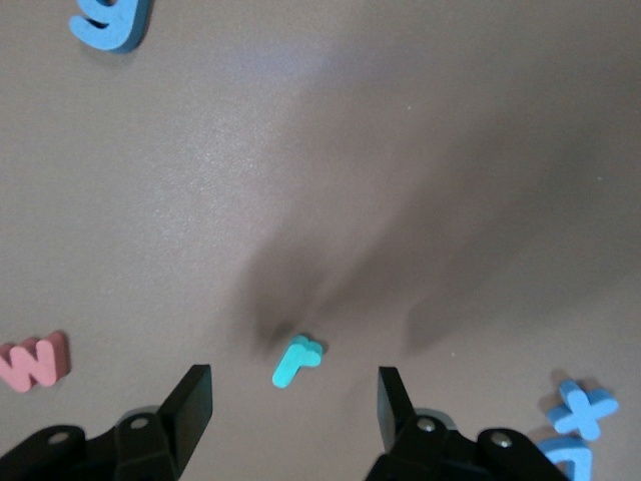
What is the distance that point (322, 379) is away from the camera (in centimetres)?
18.9

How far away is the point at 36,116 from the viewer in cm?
16.3

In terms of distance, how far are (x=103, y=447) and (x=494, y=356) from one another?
16.0cm

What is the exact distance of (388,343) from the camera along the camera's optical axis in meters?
0.182

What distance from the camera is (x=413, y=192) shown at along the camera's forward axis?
163 mm

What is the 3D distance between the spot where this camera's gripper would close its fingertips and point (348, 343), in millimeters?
32

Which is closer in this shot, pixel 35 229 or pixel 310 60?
pixel 310 60

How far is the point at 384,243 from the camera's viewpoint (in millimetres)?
169

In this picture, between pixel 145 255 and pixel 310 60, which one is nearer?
pixel 310 60

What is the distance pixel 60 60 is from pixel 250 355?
5.95 inches

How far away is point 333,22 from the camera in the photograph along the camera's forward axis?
0.148 m

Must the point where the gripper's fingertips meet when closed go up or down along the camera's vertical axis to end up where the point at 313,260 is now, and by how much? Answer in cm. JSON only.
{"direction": "up", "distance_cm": 5.2}

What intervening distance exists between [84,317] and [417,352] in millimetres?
161

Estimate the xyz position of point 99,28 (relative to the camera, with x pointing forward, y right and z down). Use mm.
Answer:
(146, -85, -81)

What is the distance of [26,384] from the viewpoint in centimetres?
19.1

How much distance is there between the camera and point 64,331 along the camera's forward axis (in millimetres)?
190

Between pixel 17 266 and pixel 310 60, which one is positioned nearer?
pixel 310 60

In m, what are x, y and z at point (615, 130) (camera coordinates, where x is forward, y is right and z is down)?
(0.153, 0.117, -0.044)

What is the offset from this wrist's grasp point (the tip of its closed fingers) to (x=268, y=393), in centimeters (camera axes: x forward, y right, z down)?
(2.9, -1.6, 1.6)

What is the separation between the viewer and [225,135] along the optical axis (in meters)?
0.161

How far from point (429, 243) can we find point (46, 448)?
0.146 meters

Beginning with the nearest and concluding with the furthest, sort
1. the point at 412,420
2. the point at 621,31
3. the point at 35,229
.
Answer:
the point at 412,420
the point at 621,31
the point at 35,229

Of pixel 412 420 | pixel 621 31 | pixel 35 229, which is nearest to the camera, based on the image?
pixel 412 420

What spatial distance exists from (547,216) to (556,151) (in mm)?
27

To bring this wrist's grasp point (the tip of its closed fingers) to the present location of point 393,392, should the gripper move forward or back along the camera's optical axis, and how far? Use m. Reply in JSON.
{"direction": "back", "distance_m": 0.033}

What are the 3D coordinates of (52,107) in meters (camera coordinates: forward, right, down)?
(0.162, -0.114, -0.057)

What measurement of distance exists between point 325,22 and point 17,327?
203 millimetres
